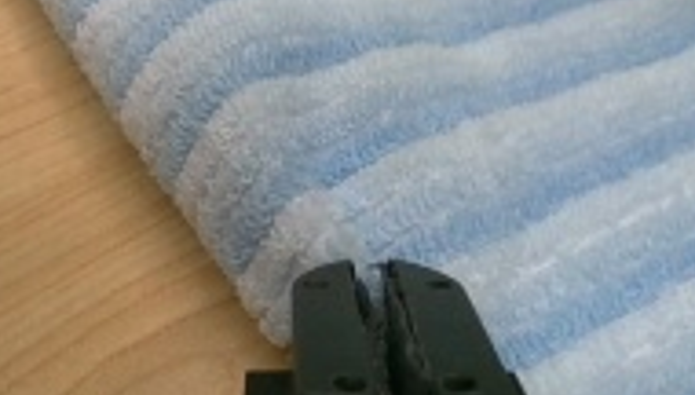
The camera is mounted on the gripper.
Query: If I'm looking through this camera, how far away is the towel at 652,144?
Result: 13.6 cm
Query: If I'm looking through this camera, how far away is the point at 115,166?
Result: 13.8 cm
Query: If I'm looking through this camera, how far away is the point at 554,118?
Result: 13.6 cm
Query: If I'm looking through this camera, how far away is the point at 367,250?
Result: 10.2 cm
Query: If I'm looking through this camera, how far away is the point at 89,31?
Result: 13.6 cm
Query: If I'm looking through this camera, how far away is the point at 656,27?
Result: 16.1 cm
